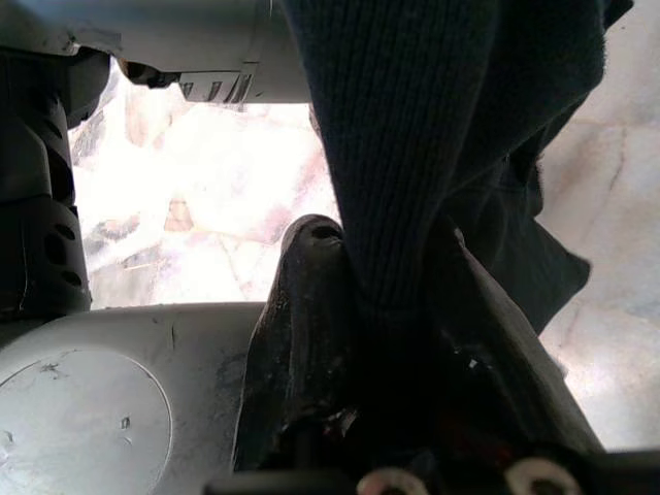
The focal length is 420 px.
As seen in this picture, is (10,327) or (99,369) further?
(10,327)

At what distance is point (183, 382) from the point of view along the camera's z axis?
0.14m

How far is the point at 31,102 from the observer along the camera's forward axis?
20.7 centimetres

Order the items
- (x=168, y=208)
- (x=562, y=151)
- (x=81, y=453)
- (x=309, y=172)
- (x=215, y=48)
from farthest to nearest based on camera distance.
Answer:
(x=168, y=208), (x=309, y=172), (x=562, y=151), (x=215, y=48), (x=81, y=453)

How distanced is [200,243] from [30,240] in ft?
2.52

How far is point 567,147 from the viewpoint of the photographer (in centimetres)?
67.2

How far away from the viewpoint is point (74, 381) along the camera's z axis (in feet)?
0.44

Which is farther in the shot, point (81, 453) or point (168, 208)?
point (168, 208)

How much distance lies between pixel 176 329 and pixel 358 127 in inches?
4.92

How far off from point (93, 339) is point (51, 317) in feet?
0.16

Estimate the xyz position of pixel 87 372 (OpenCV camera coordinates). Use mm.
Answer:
(-80, 42, 136)

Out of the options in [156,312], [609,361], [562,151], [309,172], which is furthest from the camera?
[309,172]

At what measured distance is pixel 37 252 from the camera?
17.7cm

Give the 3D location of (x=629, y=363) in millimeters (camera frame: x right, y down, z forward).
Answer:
(407, 162, 574)

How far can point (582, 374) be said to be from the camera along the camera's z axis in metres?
0.60

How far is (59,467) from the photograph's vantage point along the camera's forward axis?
126mm

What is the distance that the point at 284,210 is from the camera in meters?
0.86

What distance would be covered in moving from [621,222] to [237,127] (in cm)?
75.5

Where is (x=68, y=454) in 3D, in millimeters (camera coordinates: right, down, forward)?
(-81, 64, 128)

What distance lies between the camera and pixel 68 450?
0.421 ft

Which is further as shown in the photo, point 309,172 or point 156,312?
point 309,172
